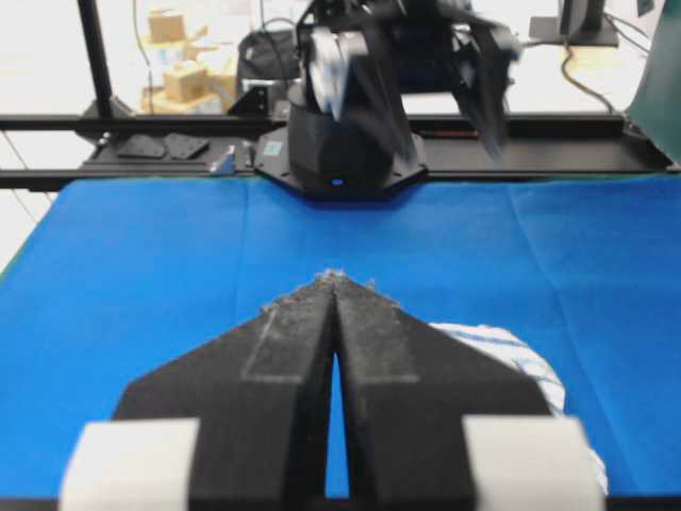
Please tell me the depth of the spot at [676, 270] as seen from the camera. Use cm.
63.6
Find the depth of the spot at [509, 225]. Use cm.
70.6
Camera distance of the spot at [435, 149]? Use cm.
86.9
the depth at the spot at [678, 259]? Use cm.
65.1
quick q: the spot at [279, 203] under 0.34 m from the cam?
No
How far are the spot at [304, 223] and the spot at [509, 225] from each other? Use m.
0.209
